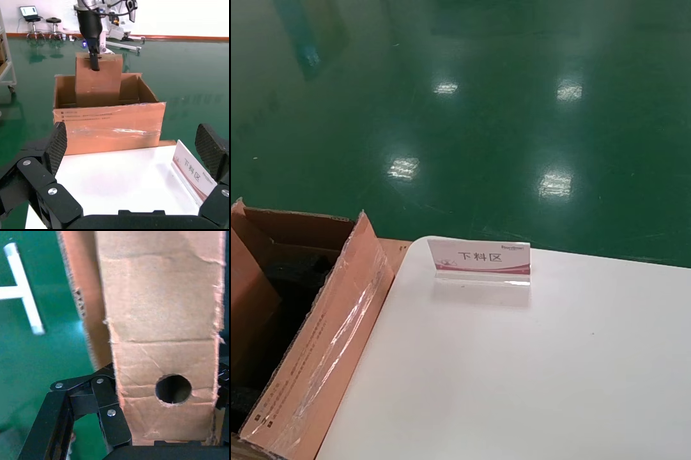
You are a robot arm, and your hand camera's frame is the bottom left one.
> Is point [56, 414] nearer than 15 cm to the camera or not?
Yes.
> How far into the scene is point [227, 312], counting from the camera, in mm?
Around 387 mm.
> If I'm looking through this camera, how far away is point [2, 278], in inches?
Around 51.6 in.
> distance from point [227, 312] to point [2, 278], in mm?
Around 1299 mm.
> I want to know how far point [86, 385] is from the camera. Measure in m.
Around 0.126 m.
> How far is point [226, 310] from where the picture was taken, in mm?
Around 386 mm.
